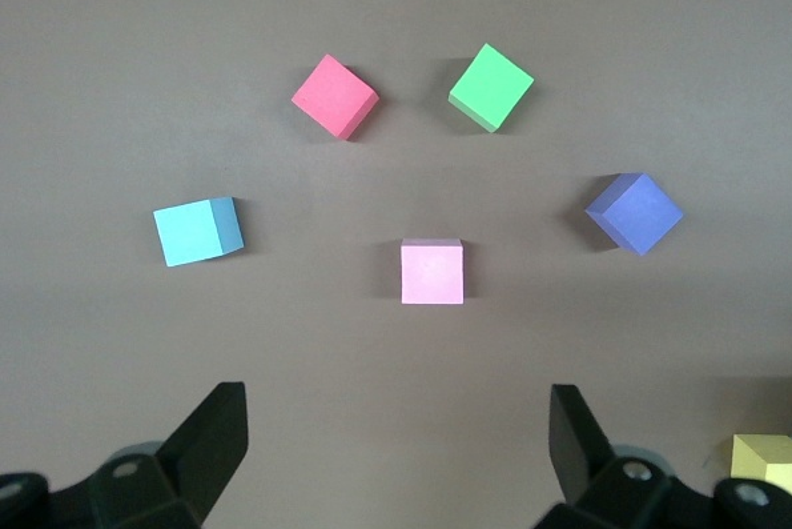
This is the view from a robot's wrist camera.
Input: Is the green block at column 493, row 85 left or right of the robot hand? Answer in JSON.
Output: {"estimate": "right"}
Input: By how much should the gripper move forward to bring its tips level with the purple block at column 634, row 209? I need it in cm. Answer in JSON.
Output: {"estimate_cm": 36.0}
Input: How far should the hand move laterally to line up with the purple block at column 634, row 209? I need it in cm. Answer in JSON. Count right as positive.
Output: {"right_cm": 21.5}
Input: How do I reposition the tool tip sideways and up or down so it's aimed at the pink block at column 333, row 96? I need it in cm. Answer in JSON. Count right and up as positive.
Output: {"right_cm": -8.6, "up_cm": 15.2}
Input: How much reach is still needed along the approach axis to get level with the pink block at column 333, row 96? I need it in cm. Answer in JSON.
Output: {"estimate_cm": 36.1}
